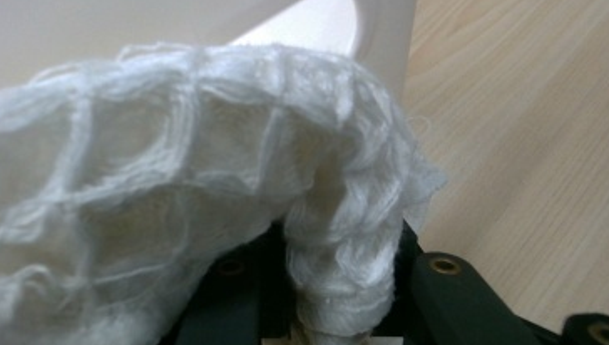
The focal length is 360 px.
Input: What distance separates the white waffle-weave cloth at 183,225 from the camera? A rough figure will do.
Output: 2 in
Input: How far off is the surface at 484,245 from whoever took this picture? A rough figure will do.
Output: 6 in
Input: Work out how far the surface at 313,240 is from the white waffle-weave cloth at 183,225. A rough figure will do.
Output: 1 in
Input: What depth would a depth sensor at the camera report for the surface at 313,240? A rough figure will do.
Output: 3 in
